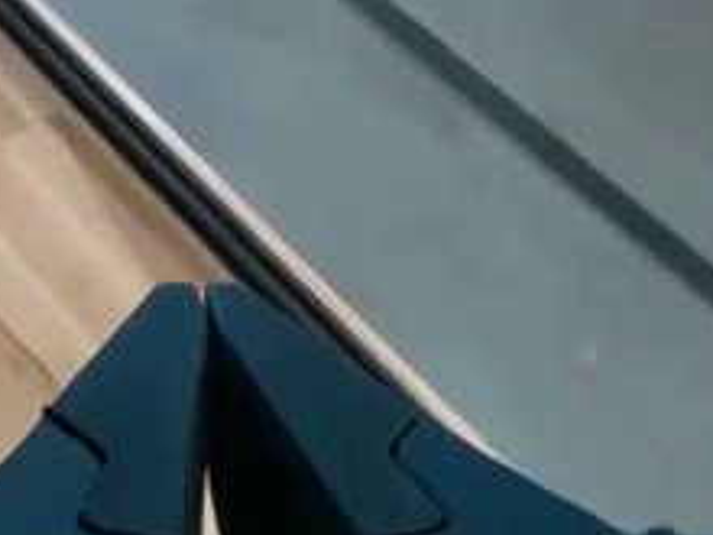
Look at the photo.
Q: What distance separates point <507, 98> from point <95, 183>? Answer in feet.
A: 5.0
Q: Distance of point <92, 30> from the lens? Answer in feet.
A: 6.1
Q: Checking: how far is point <568, 56> from my camera right now? Answer in feet.
A: 7.2
Q: Could you estimate how far point <507, 98> is from the camera? Answer in feet.
A: 6.8
Q: Let me know the depth of point <591, 69>. Answer in feet.
A: 7.2
Q: please estimate depth for point <95, 183>
Answer in feet.
A: 2.1
Q: What's the straight distance from point <92, 30> over to point <568, 56>? Answer in feet.
A: 3.1
Q: Tell me how far into the scene point <620, 173> sits, measured from the camera. Answer in feet.
A: 6.7
